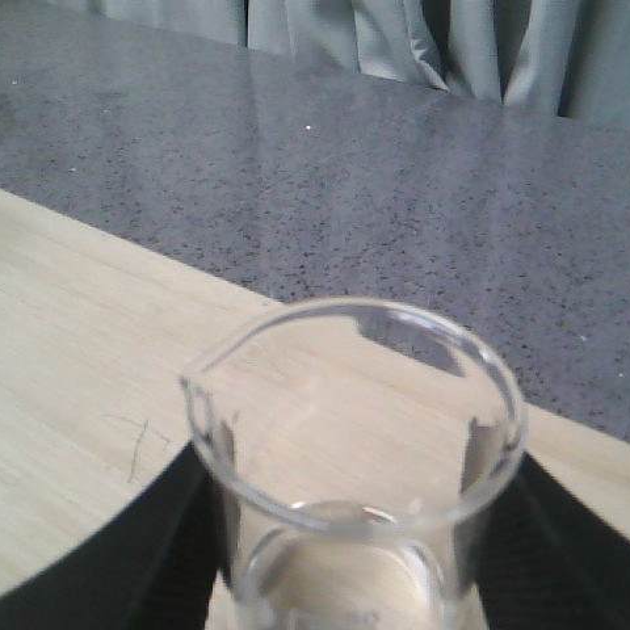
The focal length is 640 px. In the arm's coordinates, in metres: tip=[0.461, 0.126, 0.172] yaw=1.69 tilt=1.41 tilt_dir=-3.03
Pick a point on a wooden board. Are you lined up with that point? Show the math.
Wooden board: pixel (67, 328)
Spot straight below the gripper: (358, 533)
Error right in the image ~ -0.088 m
Error up in the image ~ 0.085 m
Image right, in the arm's axes = (cos(yaw), sin(yaw)) = (cos(1.69), sin(1.69)) = (-0.119, 0.993)
Image up, in the arm's axes = (-sin(yaw), cos(yaw)) = (-0.993, -0.119)
Move = error right * image right + error up * image up = -0.088 * (-0.119, 0.993) + 0.085 * (-0.993, -0.119) = (-0.074, -0.097) m
New position = tip + move = (0.461, 0.126) + (-0.074, -0.097) = (0.387, 0.029) m
Length of the move = sqrt((-0.074)**2 + (-0.097)**2) = 0.122 m
Lined up (within 0.02 m)? 0.122 >= 0.02, so no
